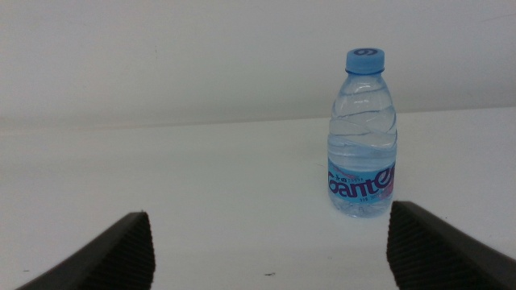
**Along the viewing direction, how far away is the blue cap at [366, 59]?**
0.303 m, roughly.

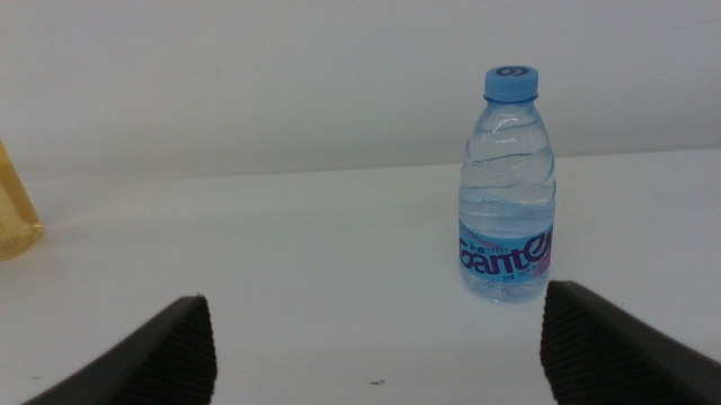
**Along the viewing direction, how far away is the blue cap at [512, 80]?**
0.304 m, roughly.

